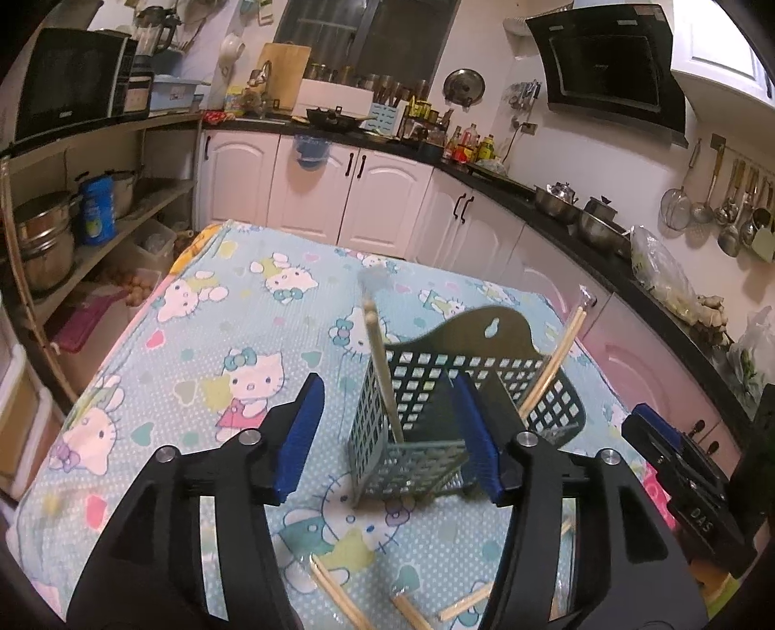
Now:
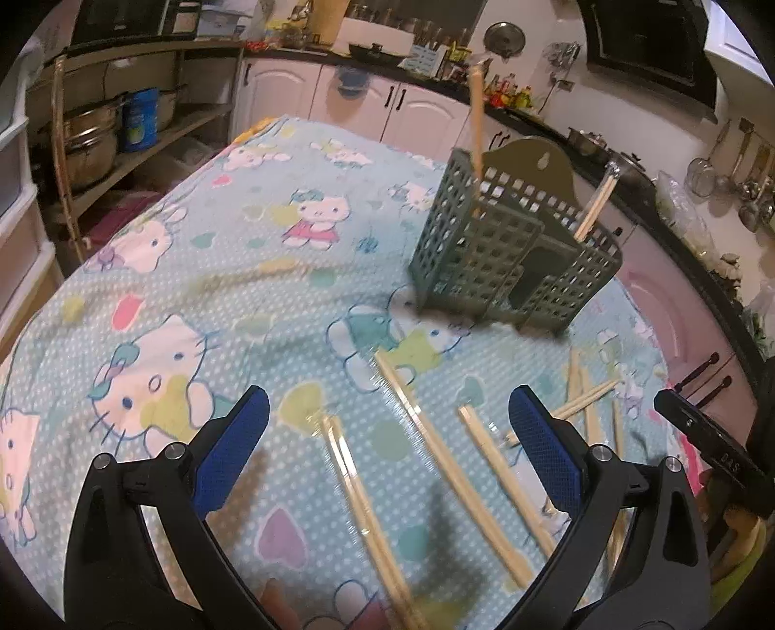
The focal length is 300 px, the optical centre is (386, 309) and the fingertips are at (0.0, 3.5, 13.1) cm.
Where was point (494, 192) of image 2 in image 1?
[430, 377]
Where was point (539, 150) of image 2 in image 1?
[486, 319]
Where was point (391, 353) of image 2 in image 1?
[326, 557]
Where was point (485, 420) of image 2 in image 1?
[418, 603]
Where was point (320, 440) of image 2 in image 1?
out of view
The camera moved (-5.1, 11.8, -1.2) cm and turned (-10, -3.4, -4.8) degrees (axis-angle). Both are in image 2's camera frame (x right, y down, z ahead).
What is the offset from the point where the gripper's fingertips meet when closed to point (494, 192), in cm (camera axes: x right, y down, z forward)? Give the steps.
Match in image 1: (430, 377)
Lens distortion: too large to triangulate
Depth by eye ≈ 24.2 cm
Right of the camera ≈ 9.7 cm
Down from the camera ≈ -10.5 cm
Offset = (right, down, depth) − fingertips = (9.7, -10.5, 24.2) − (0.0, 3.5, 13.1) = (9.7, -14.0, 11.1) cm
If I closed now, would that point be between the fingertips? no
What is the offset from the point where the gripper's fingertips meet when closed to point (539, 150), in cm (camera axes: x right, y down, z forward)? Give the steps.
Match in image 1: (486, 319)
Lens distortion: too large to triangulate
Depth by eye ≈ 21.2 cm
Right of the camera ≈ 13.4 cm
Down from the camera ≈ -14.0 cm
Offset = (right, down, depth) − fingertips = (13.4, -14.0, 21.2) − (0.0, 3.5, 13.1) = (13.4, -17.5, 8.1) cm
If I closed now, would that point be between the fingertips? no
